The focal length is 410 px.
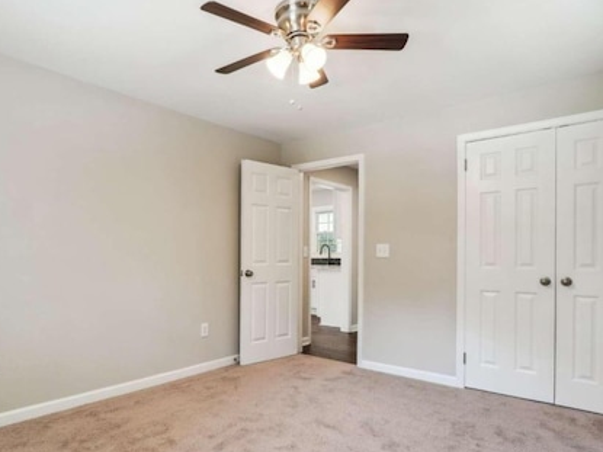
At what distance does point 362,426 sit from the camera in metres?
2.51

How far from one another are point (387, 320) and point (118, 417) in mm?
2383

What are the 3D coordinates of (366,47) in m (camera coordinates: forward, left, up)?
(2.08, -0.30, 0.85)

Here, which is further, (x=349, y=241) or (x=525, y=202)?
(x=349, y=241)

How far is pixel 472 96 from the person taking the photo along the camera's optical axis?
341 centimetres

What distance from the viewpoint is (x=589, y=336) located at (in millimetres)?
2927

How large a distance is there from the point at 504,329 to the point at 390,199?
1427 millimetres

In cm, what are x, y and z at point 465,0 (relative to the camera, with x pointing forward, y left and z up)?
(215, -78, 108)

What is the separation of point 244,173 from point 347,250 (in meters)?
2.32

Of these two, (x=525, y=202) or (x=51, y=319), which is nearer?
(x=51, y=319)

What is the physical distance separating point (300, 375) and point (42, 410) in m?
2.00

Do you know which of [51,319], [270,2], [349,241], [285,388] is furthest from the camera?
[349,241]

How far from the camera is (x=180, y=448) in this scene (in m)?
2.12

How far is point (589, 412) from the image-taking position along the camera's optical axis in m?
2.87

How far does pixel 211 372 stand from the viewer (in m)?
3.58

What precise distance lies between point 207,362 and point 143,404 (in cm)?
93

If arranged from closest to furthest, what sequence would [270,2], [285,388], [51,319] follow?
[270,2], [51,319], [285,388]

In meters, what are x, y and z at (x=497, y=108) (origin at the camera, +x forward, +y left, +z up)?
(3.40, -1.50, 0.90)

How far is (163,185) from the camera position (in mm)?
3404

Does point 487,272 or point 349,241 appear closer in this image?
point 487,272

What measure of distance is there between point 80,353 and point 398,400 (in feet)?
7.70

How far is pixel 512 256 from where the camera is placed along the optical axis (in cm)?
325

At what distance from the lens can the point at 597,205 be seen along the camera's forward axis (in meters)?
2.95
